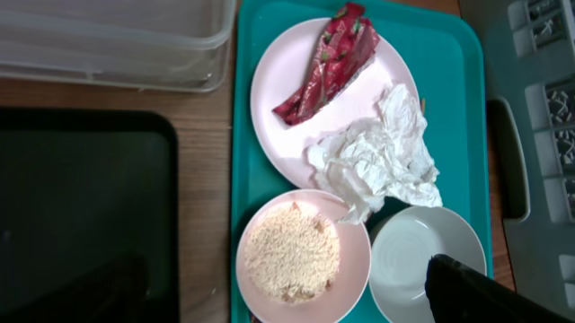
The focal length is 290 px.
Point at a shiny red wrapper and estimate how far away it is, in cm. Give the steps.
Pixel: (348, 41)
Opposite edges: (284, 119), (368, 18)
Apparent size = sqrt((368 - 284)^2 + (119 - 18)^2) = 131 px
Real size ≈ 12.4 cm
Depth = focal length * real size / apparent size = 290 * 12.4 / 131 = 27.5 cm
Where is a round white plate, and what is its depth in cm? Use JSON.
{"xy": [282, 66], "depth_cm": 28.8}
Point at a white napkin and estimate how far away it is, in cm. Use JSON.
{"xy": [372, 161], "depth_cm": 29.1}
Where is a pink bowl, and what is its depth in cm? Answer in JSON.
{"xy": [328, 309], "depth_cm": 26.4}
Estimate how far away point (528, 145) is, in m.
0.333
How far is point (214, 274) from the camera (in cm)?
27.1
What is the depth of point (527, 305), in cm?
6.1
